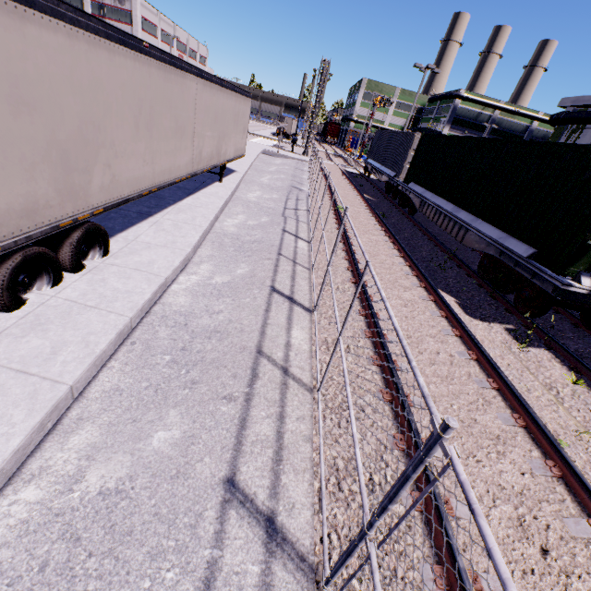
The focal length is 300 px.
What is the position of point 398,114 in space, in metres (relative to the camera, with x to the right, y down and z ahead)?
(24.59, -43.11, 70.56)

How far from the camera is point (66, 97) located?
4.14 meters

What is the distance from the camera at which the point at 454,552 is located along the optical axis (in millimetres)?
2574

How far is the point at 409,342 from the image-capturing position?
567cm

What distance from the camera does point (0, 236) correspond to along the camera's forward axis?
12.1 feet

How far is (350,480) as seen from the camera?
10.5 ft

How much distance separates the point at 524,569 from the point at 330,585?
1.99 metres

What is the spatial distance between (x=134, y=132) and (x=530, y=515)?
851cm

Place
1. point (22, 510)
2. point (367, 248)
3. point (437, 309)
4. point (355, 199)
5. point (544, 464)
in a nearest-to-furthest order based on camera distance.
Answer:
point (22, 510)
point (544, 464)
point (437, 309)
point (367, 248)
point (355, 199)

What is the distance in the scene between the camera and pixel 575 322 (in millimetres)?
8281

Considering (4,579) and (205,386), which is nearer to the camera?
(4,579)

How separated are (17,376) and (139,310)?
1.74 m

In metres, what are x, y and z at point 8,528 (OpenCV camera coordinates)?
(-2.43, 1.98, 2.50)

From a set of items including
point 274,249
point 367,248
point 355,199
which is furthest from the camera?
point 355,199

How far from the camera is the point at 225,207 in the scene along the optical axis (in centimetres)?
1200

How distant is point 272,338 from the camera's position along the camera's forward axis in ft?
16.7

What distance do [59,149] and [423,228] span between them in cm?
1358

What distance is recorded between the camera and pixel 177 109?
24.3 ft

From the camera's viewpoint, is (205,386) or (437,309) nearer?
(205,386)

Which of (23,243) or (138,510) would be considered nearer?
(138,510)

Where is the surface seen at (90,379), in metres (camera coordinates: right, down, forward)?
(-2.60, 1.06, 3.75)

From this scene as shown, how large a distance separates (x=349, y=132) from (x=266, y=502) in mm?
82483

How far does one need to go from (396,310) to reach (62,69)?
693 cm
